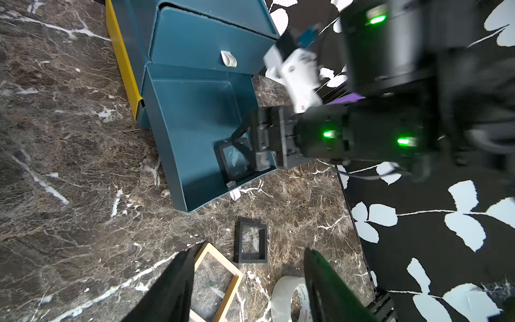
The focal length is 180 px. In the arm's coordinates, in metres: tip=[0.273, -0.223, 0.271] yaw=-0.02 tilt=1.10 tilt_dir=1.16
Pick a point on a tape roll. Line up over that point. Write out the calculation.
Tape roll: at (290, 283)
Spot straight below the gripper: (154, 261)
Gap right in the image ≈ 0.257 m
Gap up in the image ≈ -0.039 m
Image right, in the arm's axes = (cos(yaw), sin(yaw)) = (cos(-0.02), sin(-0.02)) = (1.000, -0.020)
Image up, in the arm's axes = (-sin(yaw), cos(yaw)) = (0.020, 1.000)
Move = gap right × image right + gap up × image up = 0.257 × (1.000, -0.020) + (-0.039) × (0.020, 1.000) = (0.256, -0.044) m
Goal = tip + move = (0.273, -0.223) + (0.256, -0.044) = (0.529, -0.267) m
Length of the move = √(0.256² + (-0.044)²) = 0.260 m
Lined up before moving (within 0.02 m)? 0.260 ≥ 0.02, so no
